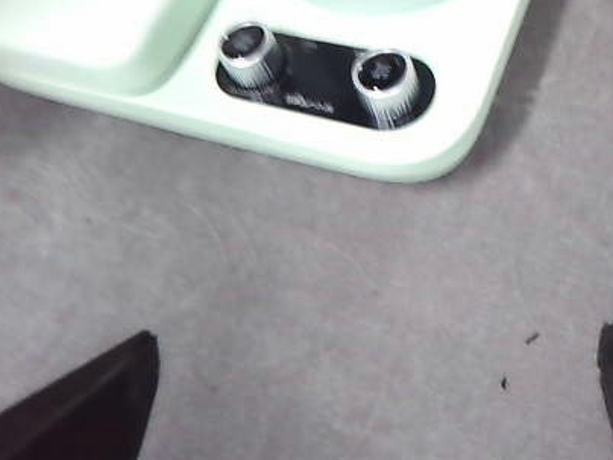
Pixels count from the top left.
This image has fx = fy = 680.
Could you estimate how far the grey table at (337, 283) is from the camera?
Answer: 391 mm
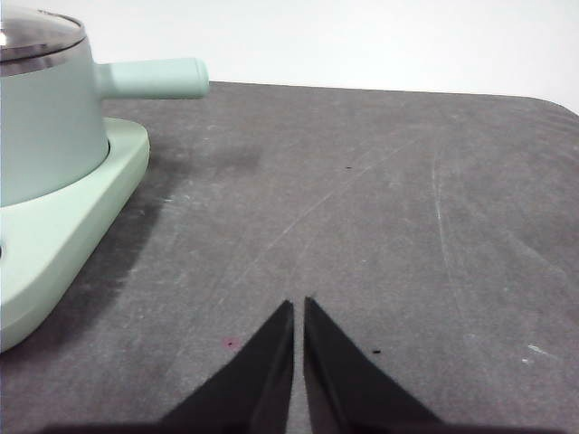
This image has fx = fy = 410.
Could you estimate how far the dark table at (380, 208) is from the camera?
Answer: 389 mm
